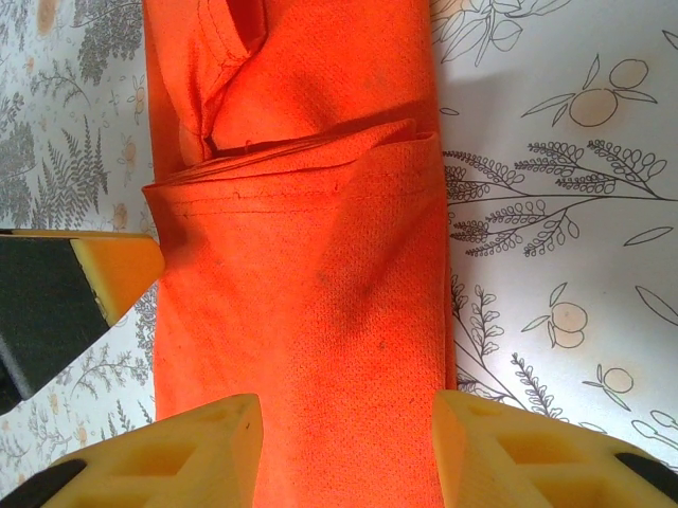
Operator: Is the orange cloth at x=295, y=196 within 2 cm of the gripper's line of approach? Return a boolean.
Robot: False
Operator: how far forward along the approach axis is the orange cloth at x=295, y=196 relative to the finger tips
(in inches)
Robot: 3.2 in.
